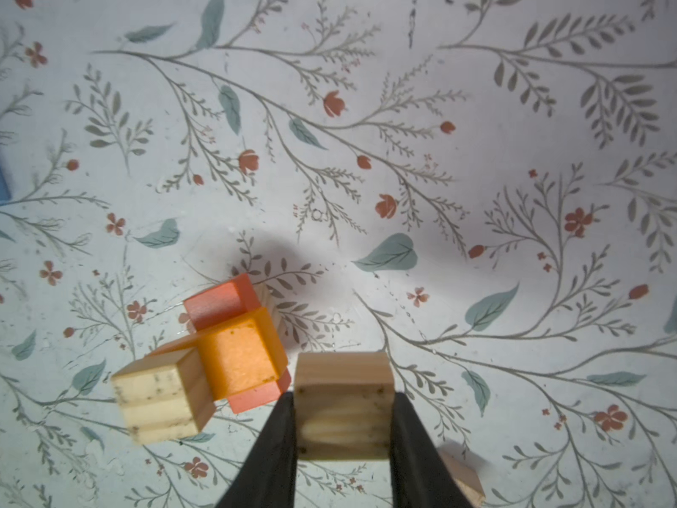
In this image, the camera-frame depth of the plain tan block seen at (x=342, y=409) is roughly 8.5 centimeters.
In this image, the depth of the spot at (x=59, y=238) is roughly 17.4 centimeters.
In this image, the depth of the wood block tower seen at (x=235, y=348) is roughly 12.2 centimeters.
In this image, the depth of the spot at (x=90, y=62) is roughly 15.4 centimeters.
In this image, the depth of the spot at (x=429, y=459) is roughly 6.6 centimeters.
